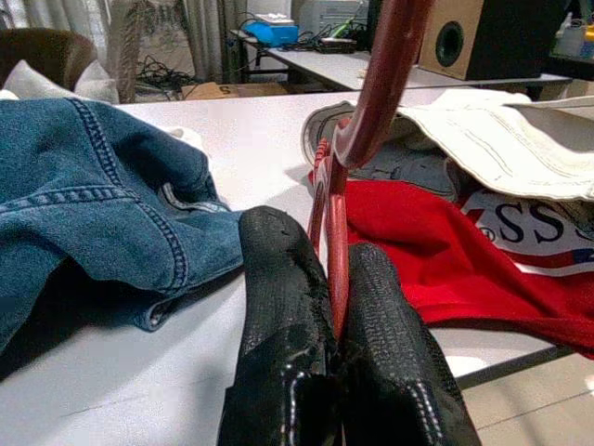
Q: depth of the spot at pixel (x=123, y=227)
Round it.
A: 20 cm.
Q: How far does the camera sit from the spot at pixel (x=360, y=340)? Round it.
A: 6 cm.
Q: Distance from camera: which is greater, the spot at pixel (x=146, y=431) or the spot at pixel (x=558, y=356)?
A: The spot at pixel (x=558, y=356).
